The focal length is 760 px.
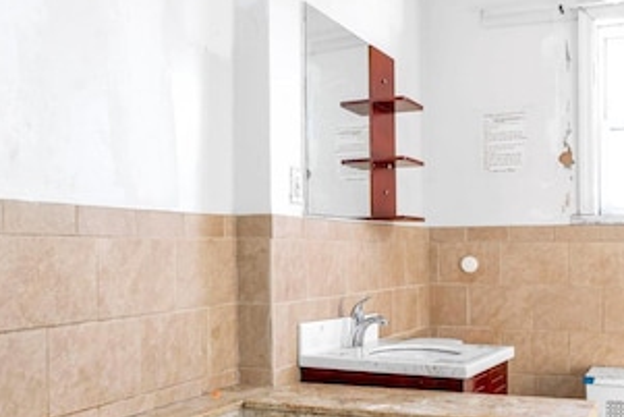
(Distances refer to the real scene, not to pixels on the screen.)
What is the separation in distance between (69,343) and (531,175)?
2404 millimetres

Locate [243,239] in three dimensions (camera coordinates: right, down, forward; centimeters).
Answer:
(-22, 11, 255)

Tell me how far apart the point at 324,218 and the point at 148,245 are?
826 mm

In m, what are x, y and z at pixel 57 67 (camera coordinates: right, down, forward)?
(-0.61, -0.34, 1.91)

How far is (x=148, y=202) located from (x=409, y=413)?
93 centimetres

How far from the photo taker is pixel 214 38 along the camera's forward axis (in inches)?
99.1

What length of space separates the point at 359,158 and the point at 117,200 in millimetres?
1205

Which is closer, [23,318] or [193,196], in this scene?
[23,318]

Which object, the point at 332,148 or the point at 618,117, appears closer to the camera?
the point at 332,148

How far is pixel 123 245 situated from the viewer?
2.08 metres

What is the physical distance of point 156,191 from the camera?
2.23m

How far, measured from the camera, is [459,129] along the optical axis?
12.4 ft

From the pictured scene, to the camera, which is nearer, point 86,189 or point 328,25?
point 86,189

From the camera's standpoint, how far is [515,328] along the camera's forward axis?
141 inches

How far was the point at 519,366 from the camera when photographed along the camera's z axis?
3.56m

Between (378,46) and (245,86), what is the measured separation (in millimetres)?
973

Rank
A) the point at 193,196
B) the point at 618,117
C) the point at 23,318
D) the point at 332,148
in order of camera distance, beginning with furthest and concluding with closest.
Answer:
the point at 618,117 → the point at 332,148 → the point at 193,196 → the point at 23,318

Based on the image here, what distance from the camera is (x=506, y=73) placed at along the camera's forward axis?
144 inches

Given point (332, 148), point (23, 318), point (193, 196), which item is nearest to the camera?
point (23, 318)

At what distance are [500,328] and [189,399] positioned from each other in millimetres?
1839

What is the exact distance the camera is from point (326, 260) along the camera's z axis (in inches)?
111

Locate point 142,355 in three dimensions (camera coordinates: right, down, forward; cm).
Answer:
(-46, 41, 212)

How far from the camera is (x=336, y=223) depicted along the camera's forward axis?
2.91 m
